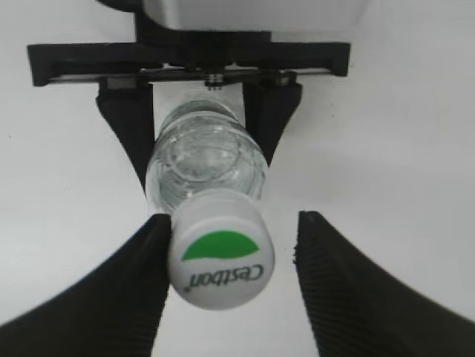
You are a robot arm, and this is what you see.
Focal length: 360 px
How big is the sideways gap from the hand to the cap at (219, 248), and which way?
Left: 5mm
